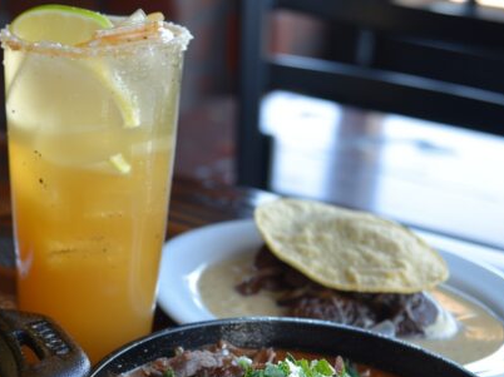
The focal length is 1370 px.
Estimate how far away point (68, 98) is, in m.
0.62
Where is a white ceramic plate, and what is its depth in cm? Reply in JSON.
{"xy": [463, 277], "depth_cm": 74.7}
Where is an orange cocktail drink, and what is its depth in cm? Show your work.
Pixel: (92, 167)
Edge pixels: (92, 357), (94, 14)
Apparent size = sqrt((94 - 92)^2 + (357 - 14)^2) = 343 px
Actual size: about 16.3 cm
Distance = focal length * actual size / apparent size = 1370 * 16.3 / 343 = 65.1 cm
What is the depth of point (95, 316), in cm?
68.2
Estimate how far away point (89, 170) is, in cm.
64.3
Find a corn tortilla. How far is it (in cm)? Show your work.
Pixel: (349, 248)
Edge pixels: (256, 218), (446, 276)
Apparent size = sqrt((446 - 256)^2 + (276 - 218)^2) = 199 px
Actual size: about 10.8 cm
Distance = focal length * actual size / apparent size = 1370 * 10.8 / 199 = 74.4 cm
